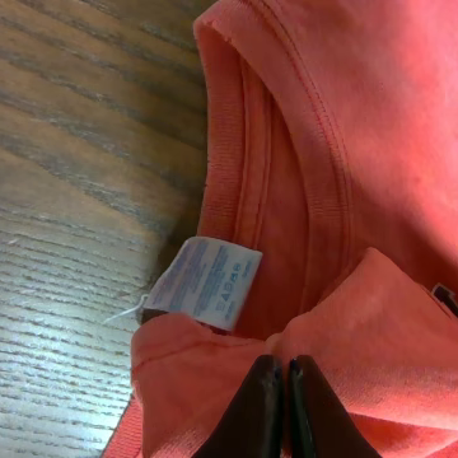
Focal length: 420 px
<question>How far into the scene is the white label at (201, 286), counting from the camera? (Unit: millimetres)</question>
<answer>I'd say 148 mm.</answer>
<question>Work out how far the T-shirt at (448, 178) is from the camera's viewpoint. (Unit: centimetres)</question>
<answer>It's 18.4 cm away.</answer>
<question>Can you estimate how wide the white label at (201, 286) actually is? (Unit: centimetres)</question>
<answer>Around 3.0 cm across.</answer>
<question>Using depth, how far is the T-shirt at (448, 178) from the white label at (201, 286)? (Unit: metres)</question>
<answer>Just about 0.117 m.</answer>
